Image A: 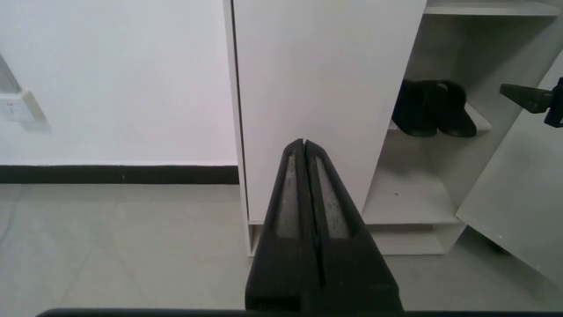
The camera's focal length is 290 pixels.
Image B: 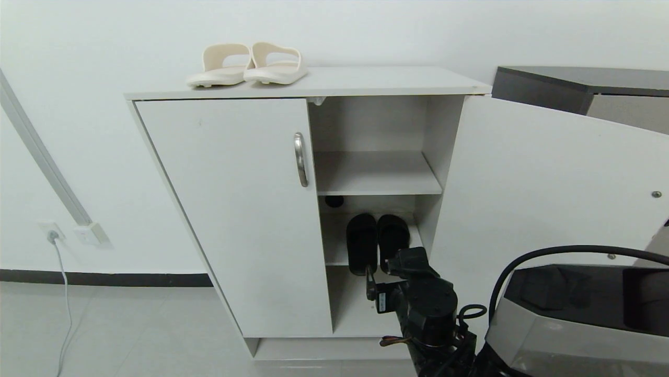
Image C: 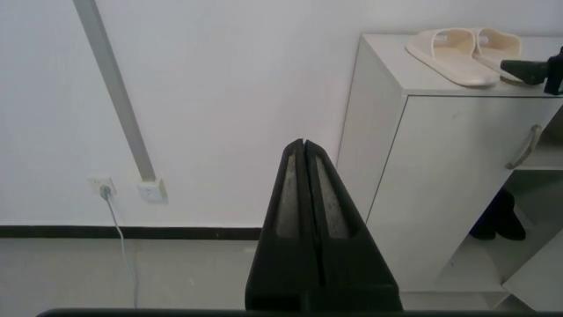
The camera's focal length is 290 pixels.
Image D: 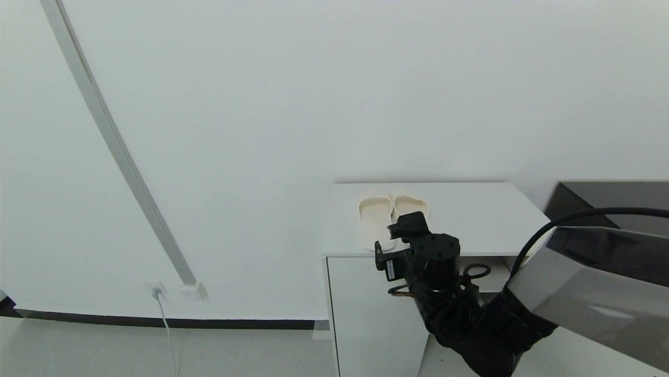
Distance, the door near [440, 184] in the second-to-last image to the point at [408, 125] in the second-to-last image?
16 cm
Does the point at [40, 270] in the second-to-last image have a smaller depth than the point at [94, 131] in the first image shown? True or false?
false
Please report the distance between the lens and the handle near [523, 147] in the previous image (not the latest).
47 cm
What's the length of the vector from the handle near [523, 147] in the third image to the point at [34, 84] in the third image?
98 cm
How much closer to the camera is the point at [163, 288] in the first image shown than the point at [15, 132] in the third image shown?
10 cm
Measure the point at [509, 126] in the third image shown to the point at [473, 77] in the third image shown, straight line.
12 cm
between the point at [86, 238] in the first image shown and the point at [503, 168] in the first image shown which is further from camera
the point at [86, 238] in the first image shown
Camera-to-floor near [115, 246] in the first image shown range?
67 cm
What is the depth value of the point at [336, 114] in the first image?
42 cm
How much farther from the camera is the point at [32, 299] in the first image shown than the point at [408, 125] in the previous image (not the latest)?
16 cm
